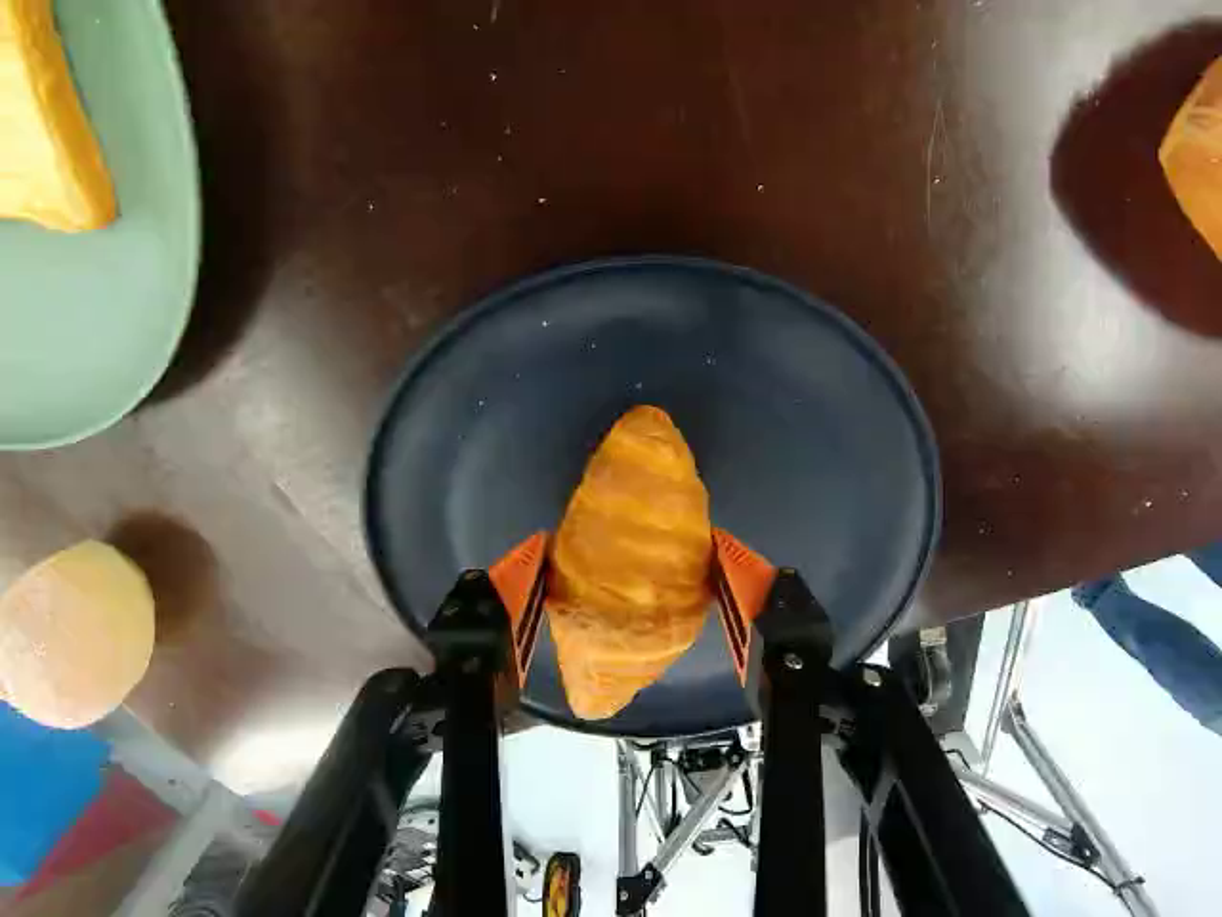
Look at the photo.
Moving the dark round plate at (804, 425) which way, right or left, would make it less off-centre in the picture?
1: right
2: left
-> 2
Pulling the dark round plate at (804, 425) toward the side edge of the photo it's farthest from: left or right?
1: right
2: left
-> 2
